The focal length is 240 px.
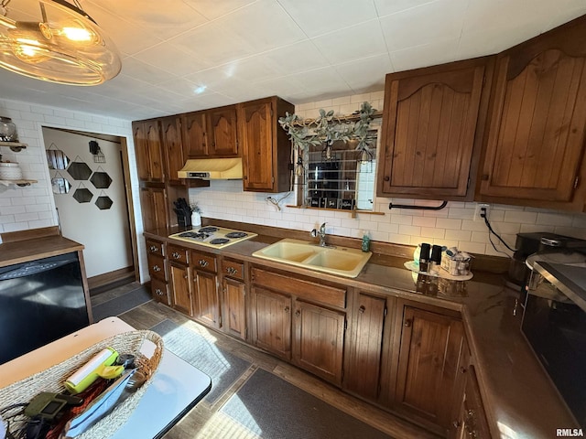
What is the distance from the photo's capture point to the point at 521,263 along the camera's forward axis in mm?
1388

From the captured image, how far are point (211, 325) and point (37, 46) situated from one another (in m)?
2.30

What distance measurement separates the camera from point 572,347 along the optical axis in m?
0.72

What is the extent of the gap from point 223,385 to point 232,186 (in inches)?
76.6

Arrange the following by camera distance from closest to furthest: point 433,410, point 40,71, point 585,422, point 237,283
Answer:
point 585,422 → point 40,71 → point 433,410 → point 237,283

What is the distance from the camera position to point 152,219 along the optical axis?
3184mm

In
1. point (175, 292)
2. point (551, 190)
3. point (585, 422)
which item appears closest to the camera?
point (585, 422)

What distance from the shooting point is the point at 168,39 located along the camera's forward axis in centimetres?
121

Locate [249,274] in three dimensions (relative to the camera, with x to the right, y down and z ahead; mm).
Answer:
(-372, 473, 2018)

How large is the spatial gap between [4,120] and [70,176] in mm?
1018

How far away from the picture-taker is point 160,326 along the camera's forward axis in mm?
2473

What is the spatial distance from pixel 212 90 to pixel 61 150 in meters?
2.46

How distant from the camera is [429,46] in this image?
125 centimetres

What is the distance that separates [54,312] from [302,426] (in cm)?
234

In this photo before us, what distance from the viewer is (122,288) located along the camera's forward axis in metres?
3.31

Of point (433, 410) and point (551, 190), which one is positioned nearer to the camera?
point (551, 190)

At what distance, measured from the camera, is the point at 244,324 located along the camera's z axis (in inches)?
84.5

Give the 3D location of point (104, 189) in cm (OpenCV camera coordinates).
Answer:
(-267, -42, 335)

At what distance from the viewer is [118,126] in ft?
9.66

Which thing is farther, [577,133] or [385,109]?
[385,109]

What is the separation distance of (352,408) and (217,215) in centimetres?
237

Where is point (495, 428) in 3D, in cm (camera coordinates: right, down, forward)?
(57, 59, 66)
